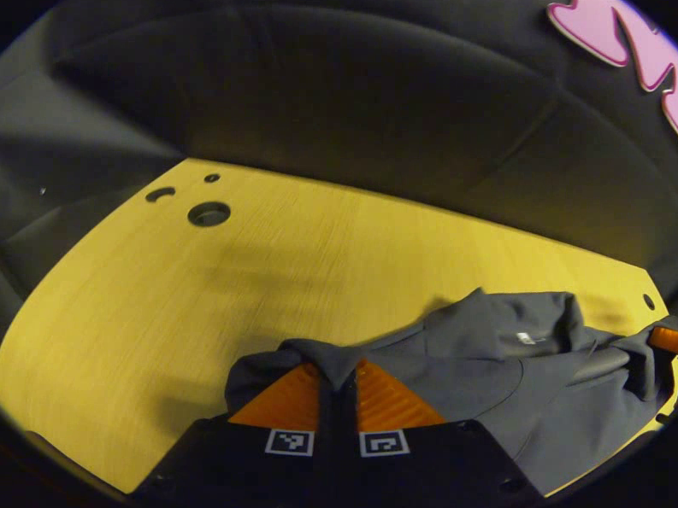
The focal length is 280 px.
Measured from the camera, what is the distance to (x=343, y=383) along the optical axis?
0.110 m

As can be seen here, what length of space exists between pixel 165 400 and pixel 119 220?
0.864 ft

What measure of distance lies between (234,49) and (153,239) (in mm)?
256

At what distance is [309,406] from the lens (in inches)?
3.56

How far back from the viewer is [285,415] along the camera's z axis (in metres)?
0.083

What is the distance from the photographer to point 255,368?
15.5 cm

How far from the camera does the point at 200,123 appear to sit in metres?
0.305

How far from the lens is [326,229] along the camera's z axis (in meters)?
0.313

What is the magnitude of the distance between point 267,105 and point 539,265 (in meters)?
0.433

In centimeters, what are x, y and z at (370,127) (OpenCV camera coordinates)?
(3.6, -16.2, 27.7)

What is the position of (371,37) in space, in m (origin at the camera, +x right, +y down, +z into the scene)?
(0.030, -0.225, 0.174)

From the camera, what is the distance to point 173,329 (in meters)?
0.186

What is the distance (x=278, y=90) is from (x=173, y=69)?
0.149m

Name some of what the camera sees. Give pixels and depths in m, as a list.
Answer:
- yellow wooden table (177, 310): 0.201 m
- gray garment (520, 387): 0.159 m

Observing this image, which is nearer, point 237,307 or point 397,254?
point 237,307

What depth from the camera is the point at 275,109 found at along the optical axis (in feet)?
0.897

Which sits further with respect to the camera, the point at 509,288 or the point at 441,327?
the point at 509,288

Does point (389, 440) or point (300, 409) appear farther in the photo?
point (300, 409)
